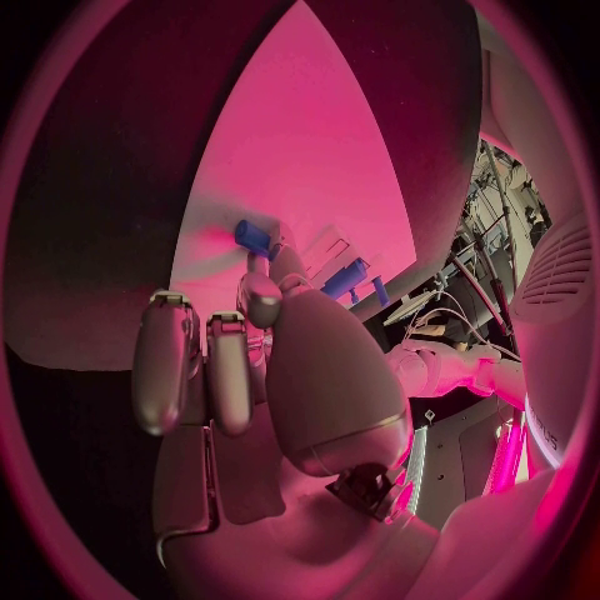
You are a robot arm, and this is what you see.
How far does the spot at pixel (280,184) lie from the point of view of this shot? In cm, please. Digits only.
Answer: 9.6
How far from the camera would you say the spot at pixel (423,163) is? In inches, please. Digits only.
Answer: 4.3
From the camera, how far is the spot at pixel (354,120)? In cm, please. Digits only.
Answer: 7.3
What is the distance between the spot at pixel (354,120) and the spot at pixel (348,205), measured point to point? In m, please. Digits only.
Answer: 0.060
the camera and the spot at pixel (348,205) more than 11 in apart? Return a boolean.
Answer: false
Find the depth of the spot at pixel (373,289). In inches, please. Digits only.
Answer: 13.3
